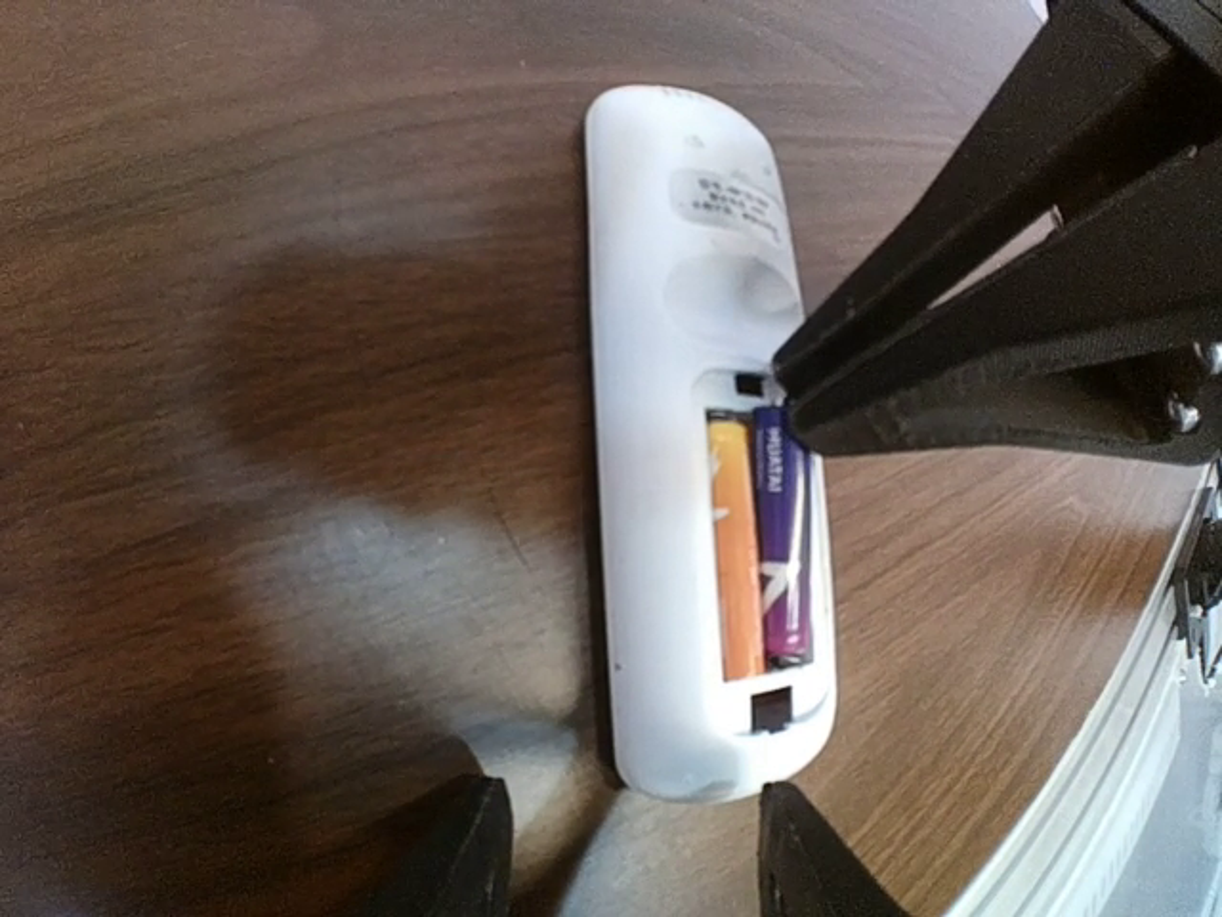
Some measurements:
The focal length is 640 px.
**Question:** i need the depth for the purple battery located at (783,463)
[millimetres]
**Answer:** around 109mm

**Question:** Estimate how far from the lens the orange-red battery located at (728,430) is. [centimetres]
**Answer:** around 10.7cm

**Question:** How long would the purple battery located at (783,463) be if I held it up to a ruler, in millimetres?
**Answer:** around 45mm

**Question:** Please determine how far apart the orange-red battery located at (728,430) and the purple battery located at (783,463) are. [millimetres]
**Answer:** around 12mm

